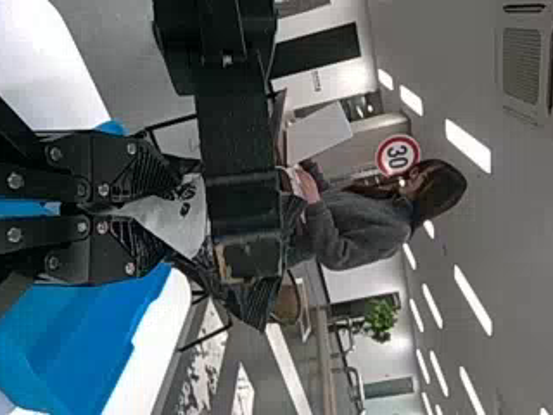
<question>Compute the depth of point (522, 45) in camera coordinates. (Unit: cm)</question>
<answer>273.5 cm</answer>
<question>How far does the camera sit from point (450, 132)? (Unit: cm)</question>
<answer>467.3 cm</answer>
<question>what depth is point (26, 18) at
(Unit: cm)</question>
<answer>52.5 cm</answer>
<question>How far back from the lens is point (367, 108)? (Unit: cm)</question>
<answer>816.0 cm</answer>
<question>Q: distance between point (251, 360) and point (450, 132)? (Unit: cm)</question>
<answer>361.5 cm</answer>
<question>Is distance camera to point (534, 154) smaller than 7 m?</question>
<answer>yes</answer>
